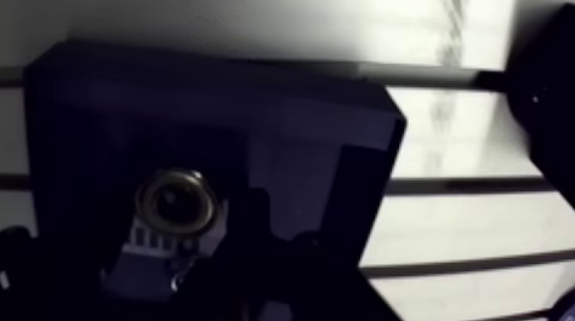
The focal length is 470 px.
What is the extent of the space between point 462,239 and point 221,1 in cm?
15.6

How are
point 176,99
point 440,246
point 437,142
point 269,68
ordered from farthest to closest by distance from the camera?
point 440,246 → point 437,142 → point 269,68 → point 176,99

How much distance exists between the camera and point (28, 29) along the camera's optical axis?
0.151 metres

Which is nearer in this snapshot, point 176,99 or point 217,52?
point 176,99

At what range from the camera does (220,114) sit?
142 millimetres

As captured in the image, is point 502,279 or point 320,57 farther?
point 502,279

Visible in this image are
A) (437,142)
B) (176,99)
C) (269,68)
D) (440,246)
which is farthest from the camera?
(440,246)

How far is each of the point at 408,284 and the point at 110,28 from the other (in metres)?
0.182

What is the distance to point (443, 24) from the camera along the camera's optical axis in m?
0.162

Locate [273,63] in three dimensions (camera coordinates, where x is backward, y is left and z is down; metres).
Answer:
(-0.169, 0.005, -0.036)

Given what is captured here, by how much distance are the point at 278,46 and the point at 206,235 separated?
0.084 meters

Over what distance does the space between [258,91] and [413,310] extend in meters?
0.161

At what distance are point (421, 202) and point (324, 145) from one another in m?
0.058

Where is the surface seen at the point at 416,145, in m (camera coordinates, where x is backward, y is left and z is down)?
(-0.187, -0.053, -0.006)

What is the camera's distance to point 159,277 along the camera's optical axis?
0.672ft

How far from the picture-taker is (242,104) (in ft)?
0.461

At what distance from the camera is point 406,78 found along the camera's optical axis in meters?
0.177

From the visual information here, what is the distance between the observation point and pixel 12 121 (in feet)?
0.556

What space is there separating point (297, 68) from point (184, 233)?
0.077m

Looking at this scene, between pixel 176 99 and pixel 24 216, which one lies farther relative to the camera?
pixel 24 216

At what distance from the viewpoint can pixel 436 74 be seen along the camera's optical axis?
0.178 meters

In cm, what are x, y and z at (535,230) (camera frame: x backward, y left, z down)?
(-21.7, -13.0, 3.7)

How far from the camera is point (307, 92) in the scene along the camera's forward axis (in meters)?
0.145
